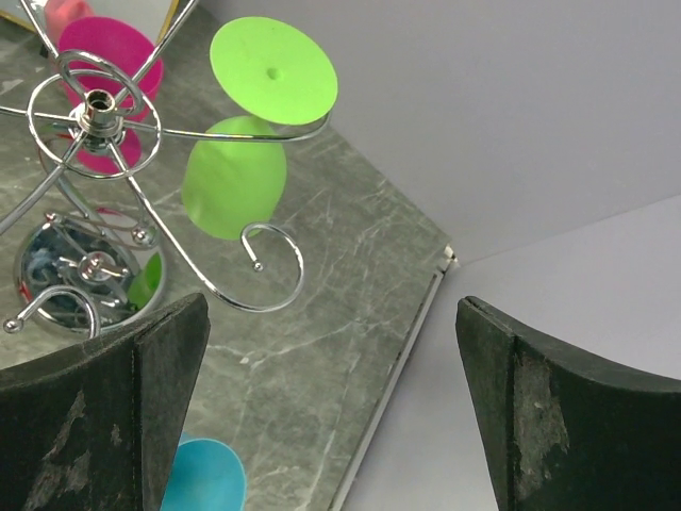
Question: Relative to the hand, does the small pink bottle fall on the left or right?
Answer: left

Question: From this vantage point, how far off is the small pink bottle in mm? Leave out the unit.
Answer: 394

